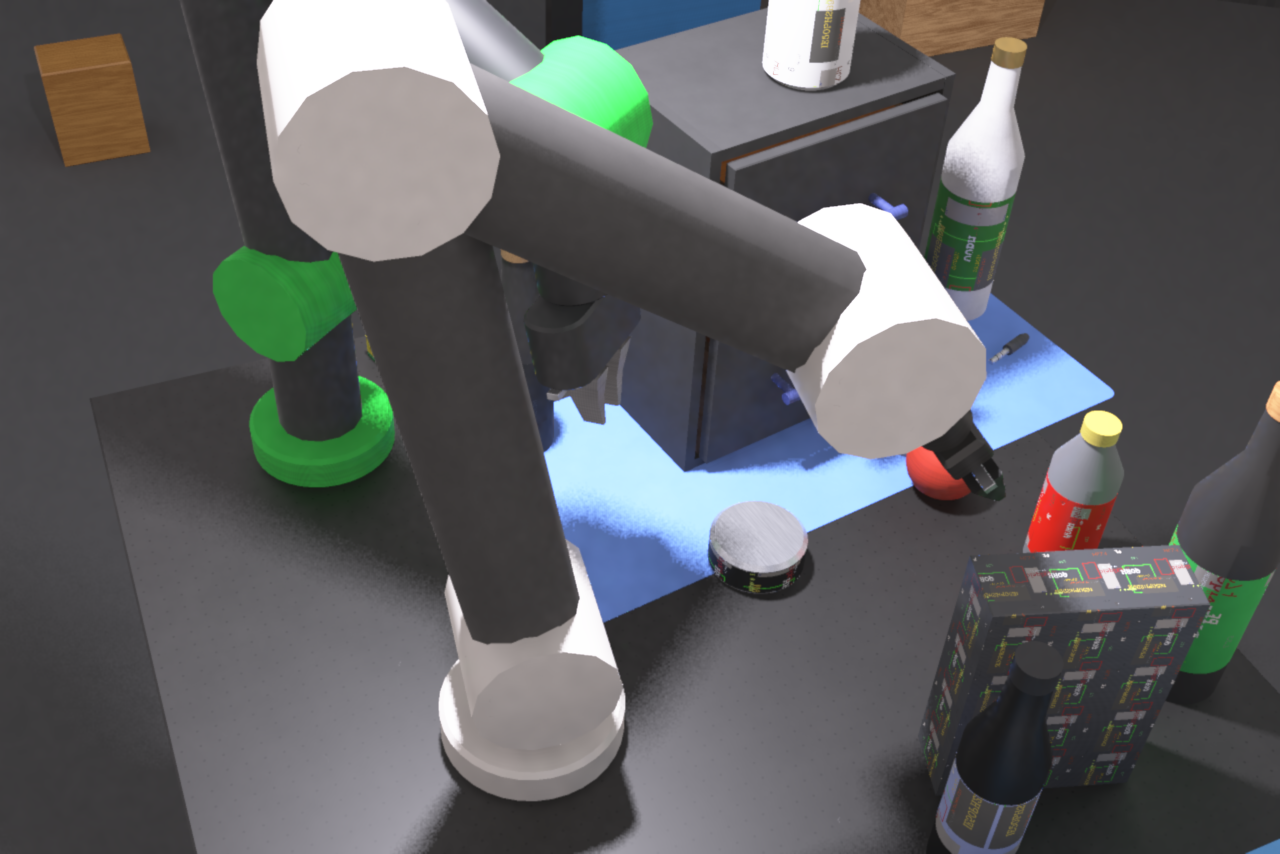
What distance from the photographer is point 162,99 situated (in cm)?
348.6

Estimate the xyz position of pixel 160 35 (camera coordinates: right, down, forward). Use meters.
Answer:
(-1.245, -1.016, 3.722)

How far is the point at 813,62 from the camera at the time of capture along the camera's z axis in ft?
3.813

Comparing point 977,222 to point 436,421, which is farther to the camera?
point 977,222

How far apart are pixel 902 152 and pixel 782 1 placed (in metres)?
0.171

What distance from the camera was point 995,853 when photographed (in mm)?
990

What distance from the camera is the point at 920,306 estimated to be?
2.690 ft

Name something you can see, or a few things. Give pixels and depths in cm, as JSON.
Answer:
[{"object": "plug", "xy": [1010, 347], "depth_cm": 147.8}, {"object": "bottle", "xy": [1000, 762], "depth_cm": 93.1}]

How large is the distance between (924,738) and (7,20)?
348.9 centimetres

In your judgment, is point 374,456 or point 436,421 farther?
point 374,456

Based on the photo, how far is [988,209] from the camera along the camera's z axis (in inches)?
56.28

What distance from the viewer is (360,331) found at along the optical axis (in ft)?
9.372

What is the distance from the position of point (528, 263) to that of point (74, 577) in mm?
1465

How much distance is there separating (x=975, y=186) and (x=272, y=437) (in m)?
0.718

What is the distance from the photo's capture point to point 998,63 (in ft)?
4.435

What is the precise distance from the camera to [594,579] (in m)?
1.235

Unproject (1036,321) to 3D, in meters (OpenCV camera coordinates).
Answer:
(0.822, -0.219, 2.971)

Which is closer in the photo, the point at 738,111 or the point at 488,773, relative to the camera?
the point at 488,773
